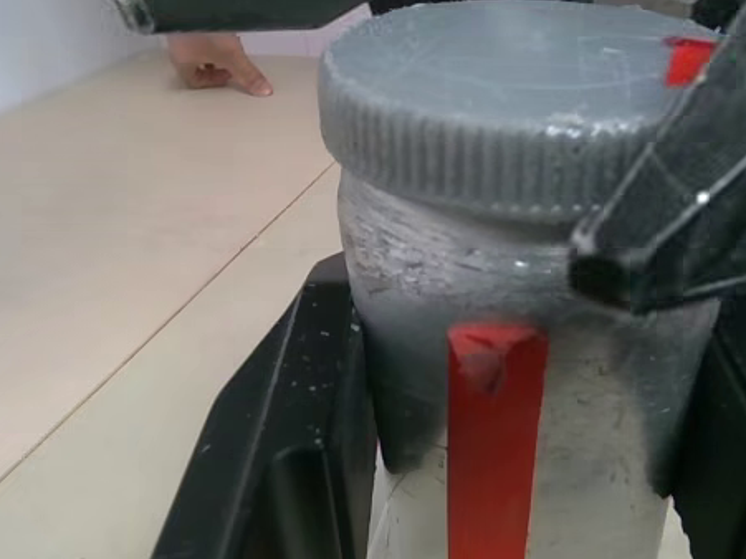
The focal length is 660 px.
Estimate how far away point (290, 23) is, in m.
0.077
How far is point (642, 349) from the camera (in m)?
0.062
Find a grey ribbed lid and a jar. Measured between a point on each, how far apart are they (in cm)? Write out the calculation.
Grey ribbed lid: at (513, 98), depth ≈ 5.6 cm
Jar: at (513, 369), depth ≈ 6.1 cm
Offset in the image plane ≈ 2.4 cm
Depth offset = 6.1 - 5.6 = 0.5 cm
Distance = √(offset in the image plane² + depth offset²) = √(2.4² + 0.5²) = 2.5 cm
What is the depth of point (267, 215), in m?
0.442
